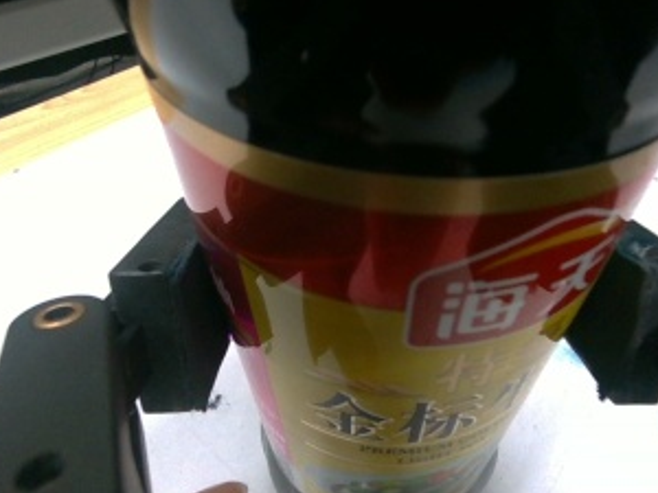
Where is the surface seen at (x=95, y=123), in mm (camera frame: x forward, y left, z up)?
(326, 154, 81)

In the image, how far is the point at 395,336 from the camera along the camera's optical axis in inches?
2.40

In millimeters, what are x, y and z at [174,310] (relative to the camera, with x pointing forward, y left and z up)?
(77, 24, -10)

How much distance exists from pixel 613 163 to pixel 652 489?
13.8 cm

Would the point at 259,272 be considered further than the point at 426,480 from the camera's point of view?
No

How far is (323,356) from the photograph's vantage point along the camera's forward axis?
6.7cm

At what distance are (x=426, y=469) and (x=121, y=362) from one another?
56 mm

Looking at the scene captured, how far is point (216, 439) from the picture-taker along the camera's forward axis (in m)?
0.15

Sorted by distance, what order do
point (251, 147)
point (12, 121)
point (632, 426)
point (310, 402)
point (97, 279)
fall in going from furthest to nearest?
point (12, 121), point (97, 279), point (632, 426), point (310, 402), point (251, 147)

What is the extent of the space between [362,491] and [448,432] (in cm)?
2.6

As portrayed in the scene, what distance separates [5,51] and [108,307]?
5.193ft

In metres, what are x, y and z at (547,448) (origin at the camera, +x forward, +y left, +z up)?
(0.145, -0.069, -0.064)

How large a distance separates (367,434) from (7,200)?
0.24 m

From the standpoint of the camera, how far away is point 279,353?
0.07 metres

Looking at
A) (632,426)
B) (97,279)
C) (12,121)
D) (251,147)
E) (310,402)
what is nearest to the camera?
(251,147)

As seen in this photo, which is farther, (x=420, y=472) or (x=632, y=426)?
(x=632, y=426)

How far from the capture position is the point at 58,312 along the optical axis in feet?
0.25

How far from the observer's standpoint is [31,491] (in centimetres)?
4.9

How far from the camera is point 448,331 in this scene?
0.197 feet

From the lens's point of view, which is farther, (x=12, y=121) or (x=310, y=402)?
(x=12, y=121)

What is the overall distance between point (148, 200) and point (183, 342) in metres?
0.18

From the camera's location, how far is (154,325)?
0.254 feet

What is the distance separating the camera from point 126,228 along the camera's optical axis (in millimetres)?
226
